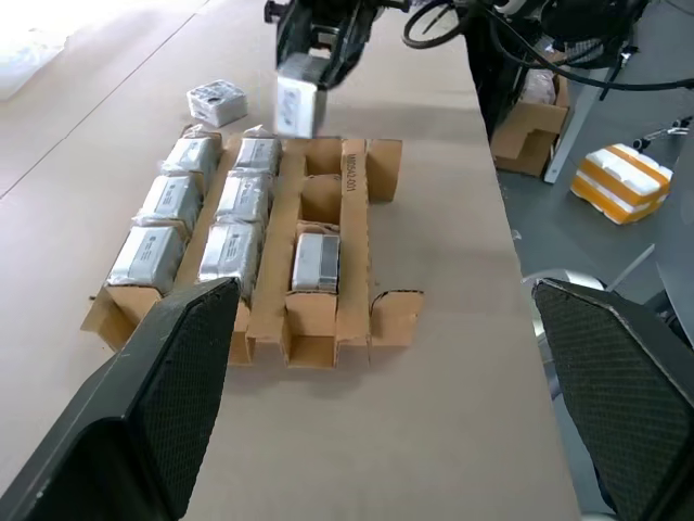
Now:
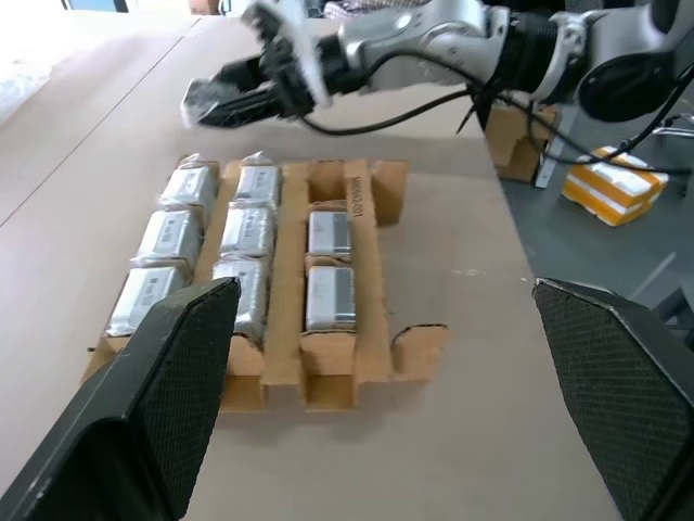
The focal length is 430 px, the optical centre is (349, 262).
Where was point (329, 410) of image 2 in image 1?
[310, 367]
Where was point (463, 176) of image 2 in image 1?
[459, 159]
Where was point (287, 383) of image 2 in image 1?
[271, 339]
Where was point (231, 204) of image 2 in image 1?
[230, 173]
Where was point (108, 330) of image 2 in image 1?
[108, 279]
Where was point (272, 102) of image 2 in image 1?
moved
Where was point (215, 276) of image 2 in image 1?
[210, 237]
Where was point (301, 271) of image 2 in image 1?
[292, 238]
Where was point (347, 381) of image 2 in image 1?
[329, 342]
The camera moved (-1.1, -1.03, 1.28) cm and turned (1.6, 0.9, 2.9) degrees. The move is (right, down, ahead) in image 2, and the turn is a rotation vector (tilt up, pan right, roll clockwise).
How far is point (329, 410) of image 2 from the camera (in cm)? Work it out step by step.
Same point in image 1: (310, 367)
Lens distortion: small
Corrected for the turn = (310, 367) rotated by (-1.6, -0.9, -2.9) degrees = (309, 382)
Disparity in y = 382 − 410 = -28 px
Pixels from centre = 382 − 262 = 120 px
Depth = (focal length × move down − pixels from centre × move ahead) / disparity = (430 × (-1.03) − 120 × 1.28) / (-28) = (-442.9 − 153.6) / (-28) = -596.5 / (-28) = 21.3 cm
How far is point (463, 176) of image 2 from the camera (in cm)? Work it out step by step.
Same point in image 1: (459, 159)
Lens distortion: small
Corrected for the turn = (459, 159) rotated by (-1.6, -0.9, -2.9) degrees = (446, 167)
Disparity in x = 446 − 463 = -17 px
Pixels from centre = 446 − 349 = 97 px
Depth = (focal length × move right − pixels from centre × move ahead) / disparity = (430 × (-1.1) − 97 × 1.28) / (-17) = (-473 − 124.16) / (-17) = -597.16 / (-17) = 35.1 cm
